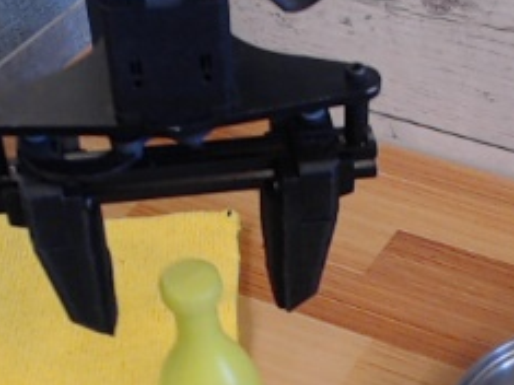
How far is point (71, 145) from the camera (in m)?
0.34
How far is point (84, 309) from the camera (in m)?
0.35
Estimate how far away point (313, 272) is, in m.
0.36
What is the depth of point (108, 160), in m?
0.34
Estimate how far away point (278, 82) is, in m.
0.33
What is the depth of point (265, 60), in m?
0.34
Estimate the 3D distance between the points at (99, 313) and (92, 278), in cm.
1.3
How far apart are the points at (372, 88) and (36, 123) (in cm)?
8.2
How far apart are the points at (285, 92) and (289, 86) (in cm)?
0.3
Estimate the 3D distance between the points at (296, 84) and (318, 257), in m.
0.05
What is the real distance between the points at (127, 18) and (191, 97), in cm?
2.5
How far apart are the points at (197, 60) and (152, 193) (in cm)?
4.4
